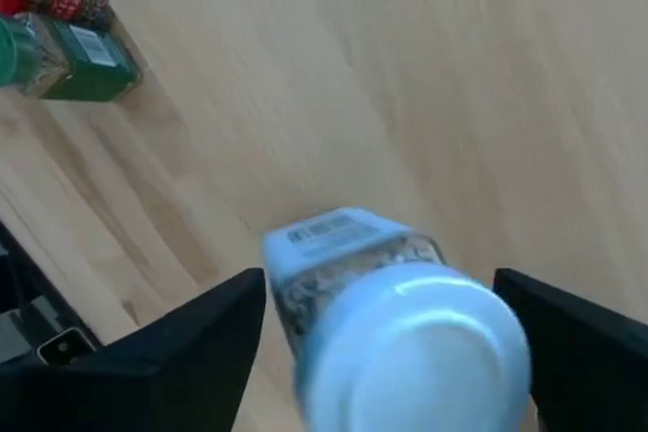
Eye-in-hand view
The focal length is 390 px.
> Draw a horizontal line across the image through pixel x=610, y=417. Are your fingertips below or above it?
Above
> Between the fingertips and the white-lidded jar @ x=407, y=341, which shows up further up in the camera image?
The fingertips
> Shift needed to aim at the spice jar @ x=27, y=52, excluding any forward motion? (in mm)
Left: 203mm; up: 68mm
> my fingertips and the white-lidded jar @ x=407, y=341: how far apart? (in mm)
Approx. 43mm
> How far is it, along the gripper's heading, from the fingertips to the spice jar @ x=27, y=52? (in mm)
Approx. 157mm
